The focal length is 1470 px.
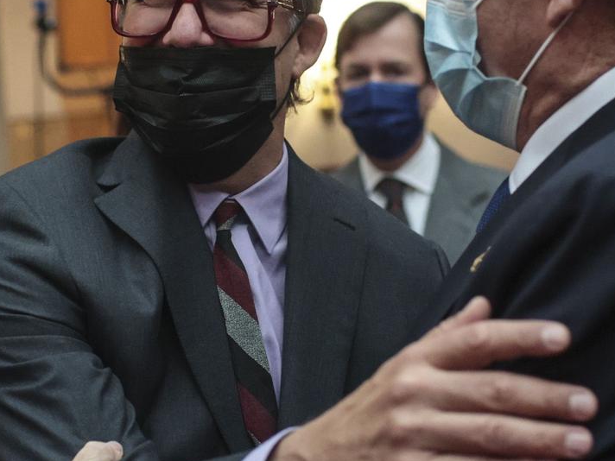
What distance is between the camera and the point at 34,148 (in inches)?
358

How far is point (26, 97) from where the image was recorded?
9186 mm

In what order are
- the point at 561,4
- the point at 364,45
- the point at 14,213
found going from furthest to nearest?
the point at 364,45 → the point at 14,213 → the point at 561,4

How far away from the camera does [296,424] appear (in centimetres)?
151

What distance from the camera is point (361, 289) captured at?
162 centimetres

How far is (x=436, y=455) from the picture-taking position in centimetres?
102

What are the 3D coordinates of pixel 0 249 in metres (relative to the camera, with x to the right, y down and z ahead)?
(-0.31, 0.02, 1.48)

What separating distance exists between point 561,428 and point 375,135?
274 cm

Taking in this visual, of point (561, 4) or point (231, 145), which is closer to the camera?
point (561, 4)

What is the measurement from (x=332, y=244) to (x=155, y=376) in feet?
0.86

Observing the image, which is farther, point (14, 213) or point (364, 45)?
point (364, 45)

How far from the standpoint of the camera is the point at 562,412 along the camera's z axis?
99 cm

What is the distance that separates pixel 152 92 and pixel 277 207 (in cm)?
21

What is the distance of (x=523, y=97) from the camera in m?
1.25

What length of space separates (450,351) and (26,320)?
1.84ft

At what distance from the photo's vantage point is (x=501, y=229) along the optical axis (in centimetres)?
110

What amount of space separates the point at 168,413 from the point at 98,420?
0.11 meters

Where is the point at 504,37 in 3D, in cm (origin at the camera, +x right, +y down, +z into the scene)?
(16, -16, 122)

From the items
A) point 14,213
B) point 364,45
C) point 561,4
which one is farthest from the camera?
point 364,45

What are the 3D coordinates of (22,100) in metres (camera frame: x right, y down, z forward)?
(-1.80, -0.82, 9.18)

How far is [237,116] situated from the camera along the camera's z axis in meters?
1.60

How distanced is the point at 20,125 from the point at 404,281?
778cm
